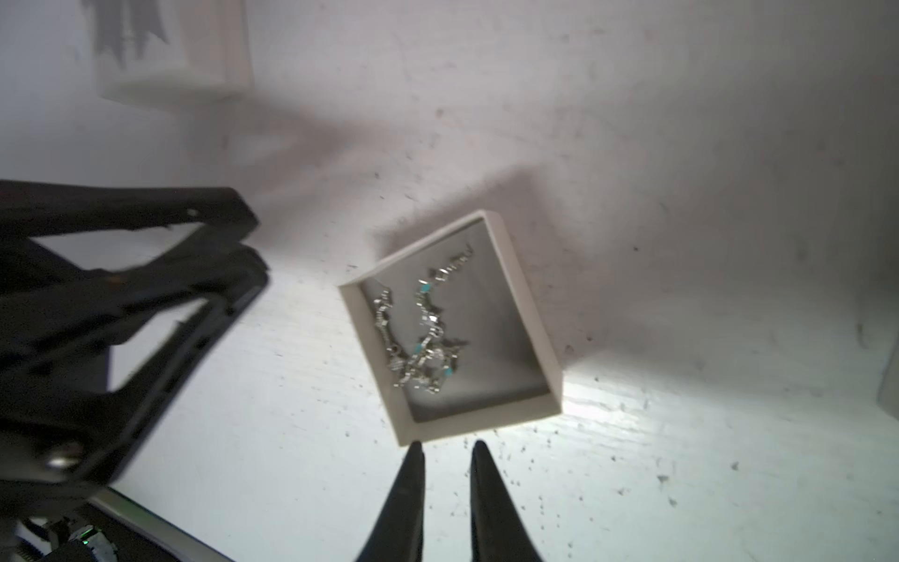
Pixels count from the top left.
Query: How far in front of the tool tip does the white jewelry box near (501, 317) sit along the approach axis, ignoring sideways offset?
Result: Around 43 mm.
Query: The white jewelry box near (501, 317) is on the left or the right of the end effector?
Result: Right.
